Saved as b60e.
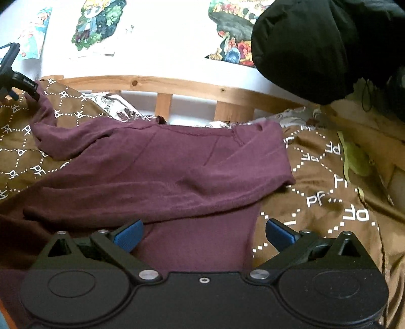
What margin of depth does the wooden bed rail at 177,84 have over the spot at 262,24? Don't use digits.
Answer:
twenty-five centimetres
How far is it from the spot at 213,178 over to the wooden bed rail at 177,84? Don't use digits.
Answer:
thirty-nine centimetres
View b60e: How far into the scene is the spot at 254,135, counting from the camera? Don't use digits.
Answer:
thirty-five centimetres
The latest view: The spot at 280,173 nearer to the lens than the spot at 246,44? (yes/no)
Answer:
yes
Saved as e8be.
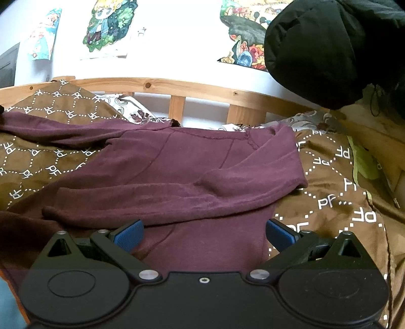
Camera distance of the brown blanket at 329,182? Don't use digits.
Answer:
twenty-five centimetres
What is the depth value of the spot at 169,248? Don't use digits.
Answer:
nineteen centimetres
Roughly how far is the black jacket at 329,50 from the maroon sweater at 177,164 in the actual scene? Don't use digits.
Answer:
thirty-six centimetres
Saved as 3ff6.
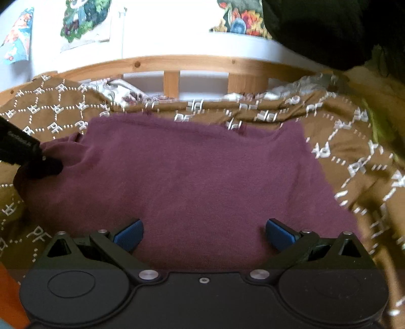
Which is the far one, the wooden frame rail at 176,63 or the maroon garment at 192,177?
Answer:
the wooden frame rail
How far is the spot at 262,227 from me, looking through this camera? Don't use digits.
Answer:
sixteen centimetres
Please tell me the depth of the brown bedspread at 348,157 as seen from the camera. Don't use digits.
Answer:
twenty-one centimetres
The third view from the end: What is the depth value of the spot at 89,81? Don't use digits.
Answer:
fifty-three centimetres
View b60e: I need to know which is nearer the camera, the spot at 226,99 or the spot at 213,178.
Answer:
the spot at 213,178
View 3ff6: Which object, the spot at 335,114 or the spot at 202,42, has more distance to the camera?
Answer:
the spot at 202,42
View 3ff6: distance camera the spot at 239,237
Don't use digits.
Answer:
sixteen centimetres
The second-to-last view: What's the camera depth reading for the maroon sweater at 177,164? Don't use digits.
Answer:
thirty-four centimetres
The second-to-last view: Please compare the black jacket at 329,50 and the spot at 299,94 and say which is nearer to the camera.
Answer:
the black jacket at 329,50
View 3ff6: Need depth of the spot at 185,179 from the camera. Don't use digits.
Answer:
twenty-two centimetres
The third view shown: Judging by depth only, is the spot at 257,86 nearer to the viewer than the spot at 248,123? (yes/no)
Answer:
no
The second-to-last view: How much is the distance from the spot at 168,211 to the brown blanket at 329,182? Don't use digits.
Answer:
twenty-four centimetres
